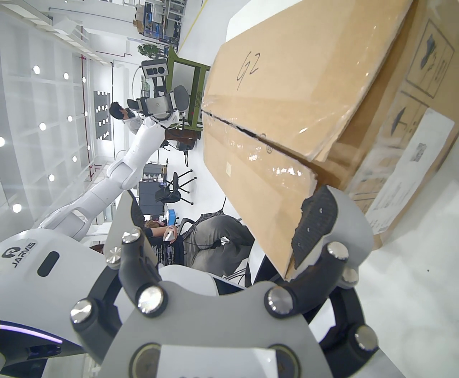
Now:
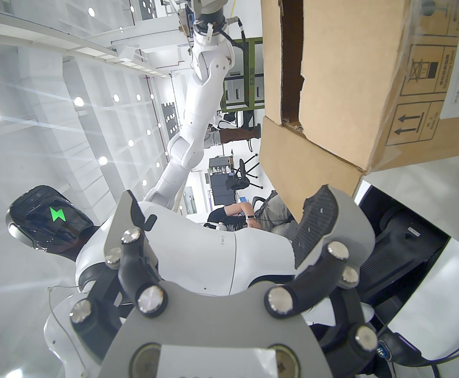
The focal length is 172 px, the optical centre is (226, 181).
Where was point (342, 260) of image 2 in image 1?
on the gripper
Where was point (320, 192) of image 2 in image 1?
on the gripper
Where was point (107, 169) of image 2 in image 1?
[2, 152]
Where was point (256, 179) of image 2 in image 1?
[188, 195]
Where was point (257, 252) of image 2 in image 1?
hidden
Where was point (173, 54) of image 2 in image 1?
[120, 45]
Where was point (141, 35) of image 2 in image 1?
[88, 13]
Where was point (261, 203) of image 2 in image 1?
[189, 225]
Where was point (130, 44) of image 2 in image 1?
[72, 18]
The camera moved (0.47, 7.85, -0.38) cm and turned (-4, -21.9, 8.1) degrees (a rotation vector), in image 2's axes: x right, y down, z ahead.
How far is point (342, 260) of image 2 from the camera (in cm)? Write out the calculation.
In image 1: it moves with the camera, so can't triangulate
Depth by eye ≈ 6.7 cm
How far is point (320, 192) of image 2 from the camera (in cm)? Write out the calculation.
In image 1: it moves with the camera, so can't triangulate
Depth by eye ≈ 9.5 cm
